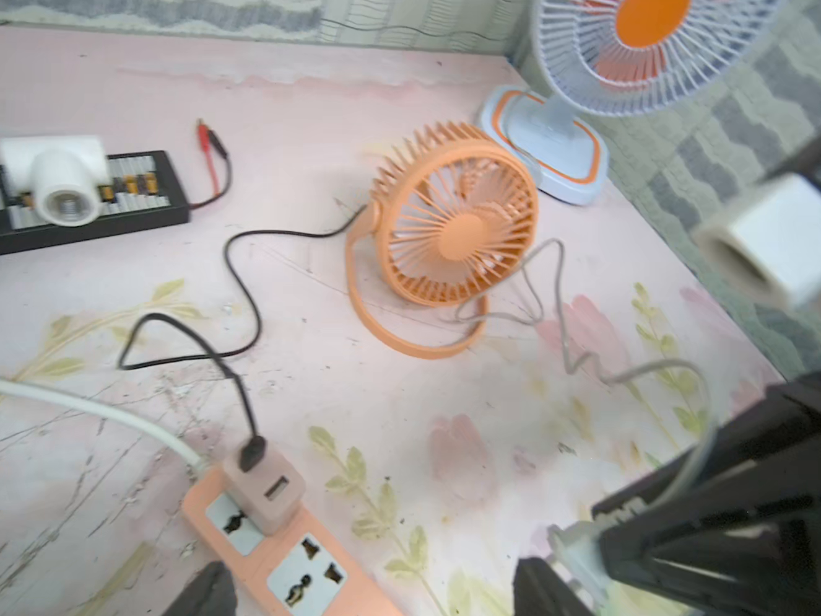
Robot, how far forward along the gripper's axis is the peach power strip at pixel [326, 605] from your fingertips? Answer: 8.2 centimeters.
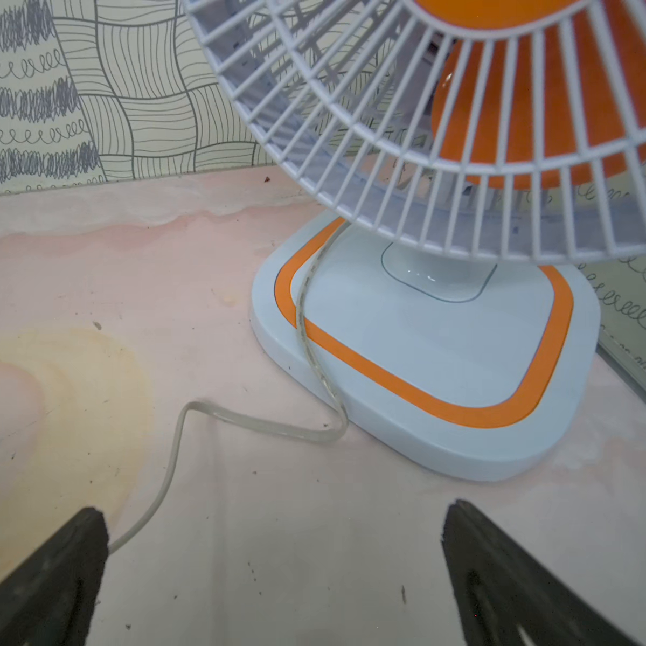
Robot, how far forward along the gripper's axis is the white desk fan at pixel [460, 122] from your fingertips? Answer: 6.0 centimeters.
